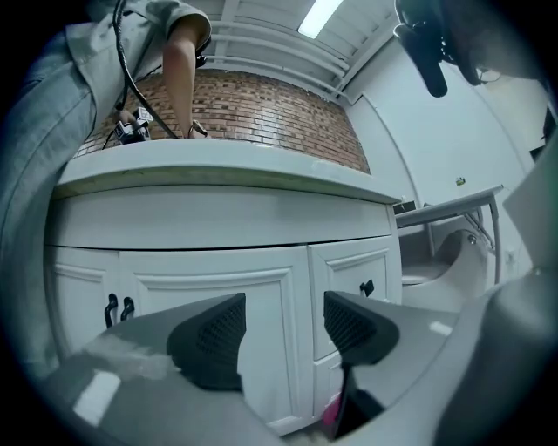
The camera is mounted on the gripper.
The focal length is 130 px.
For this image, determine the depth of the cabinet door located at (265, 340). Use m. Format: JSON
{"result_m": 0.159}
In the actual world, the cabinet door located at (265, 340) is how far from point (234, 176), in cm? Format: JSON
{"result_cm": 24.5}
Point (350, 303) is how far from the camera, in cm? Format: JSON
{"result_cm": 6.5}
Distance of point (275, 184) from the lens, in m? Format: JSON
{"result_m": 0.202}
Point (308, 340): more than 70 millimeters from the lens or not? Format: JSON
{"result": true}
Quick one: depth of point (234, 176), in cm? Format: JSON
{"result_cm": 16.9}
